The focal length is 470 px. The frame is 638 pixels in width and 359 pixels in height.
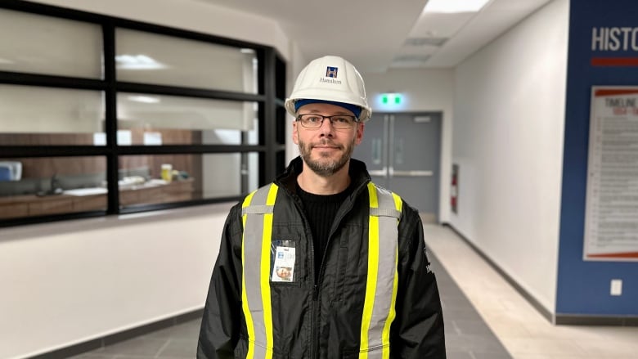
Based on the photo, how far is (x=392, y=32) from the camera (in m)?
4.93

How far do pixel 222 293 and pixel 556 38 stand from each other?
3685 mm

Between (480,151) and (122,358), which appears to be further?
(480,151)

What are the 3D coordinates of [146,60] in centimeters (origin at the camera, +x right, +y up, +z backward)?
(-135, 93, -371)

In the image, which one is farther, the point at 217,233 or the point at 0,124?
the point at 217,233

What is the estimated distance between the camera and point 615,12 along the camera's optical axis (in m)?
3.63

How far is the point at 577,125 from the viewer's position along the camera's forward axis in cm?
375

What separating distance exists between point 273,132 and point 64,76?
6.25 feet

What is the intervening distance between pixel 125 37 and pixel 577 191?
373 cm

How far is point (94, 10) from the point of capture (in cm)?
322

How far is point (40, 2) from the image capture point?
2.97 m

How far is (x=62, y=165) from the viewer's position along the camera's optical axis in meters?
3.65

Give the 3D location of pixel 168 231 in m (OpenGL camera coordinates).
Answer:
(-1.19, -0.41, -3.73)

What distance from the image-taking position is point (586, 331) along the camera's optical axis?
380 centimetres

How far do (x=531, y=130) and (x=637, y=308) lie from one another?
176cm

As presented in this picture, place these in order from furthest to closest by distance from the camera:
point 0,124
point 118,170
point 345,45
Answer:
point 345,45, point 118,170, point 0,124

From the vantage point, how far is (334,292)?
4.33ft

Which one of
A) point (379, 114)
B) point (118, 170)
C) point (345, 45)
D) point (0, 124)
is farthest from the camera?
point (379, 114)

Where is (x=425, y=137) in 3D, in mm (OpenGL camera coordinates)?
(1964, 768, -8695)

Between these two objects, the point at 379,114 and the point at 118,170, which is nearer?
the point at 118,170

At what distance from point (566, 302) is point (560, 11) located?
7.87 feet

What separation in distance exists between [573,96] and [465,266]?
280cm

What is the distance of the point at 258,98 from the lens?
4.41 meters
